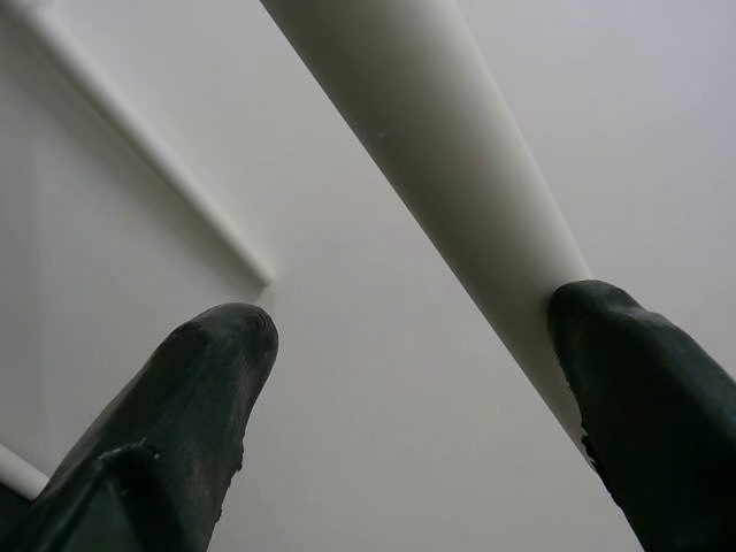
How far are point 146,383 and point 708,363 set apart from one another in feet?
0.262

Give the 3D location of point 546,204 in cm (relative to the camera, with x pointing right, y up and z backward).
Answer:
(3.7, 1.3, -9.8)

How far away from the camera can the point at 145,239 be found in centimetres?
44.2

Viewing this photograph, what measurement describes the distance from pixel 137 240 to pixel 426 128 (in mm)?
429

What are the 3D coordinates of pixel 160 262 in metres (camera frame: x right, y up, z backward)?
(-0.202, 0.005, -0.447)

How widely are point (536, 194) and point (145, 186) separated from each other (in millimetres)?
414

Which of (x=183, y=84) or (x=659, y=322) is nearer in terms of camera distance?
(x=659, y=322)

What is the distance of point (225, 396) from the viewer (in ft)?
0.237

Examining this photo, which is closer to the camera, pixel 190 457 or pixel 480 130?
pixel 190 457

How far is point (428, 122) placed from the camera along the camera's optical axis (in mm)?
81

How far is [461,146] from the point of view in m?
0.084

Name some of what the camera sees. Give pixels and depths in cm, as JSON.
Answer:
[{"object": "leg", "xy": [437, 150], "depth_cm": 8.4}]

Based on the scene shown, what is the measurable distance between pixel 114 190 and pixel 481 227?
1.403 feet

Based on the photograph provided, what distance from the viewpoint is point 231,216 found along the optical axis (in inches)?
16.79

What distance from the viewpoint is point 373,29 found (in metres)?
0.073

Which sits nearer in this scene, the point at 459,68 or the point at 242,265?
the point at 459,68

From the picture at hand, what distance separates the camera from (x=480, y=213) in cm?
9.0

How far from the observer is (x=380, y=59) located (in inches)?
2.95
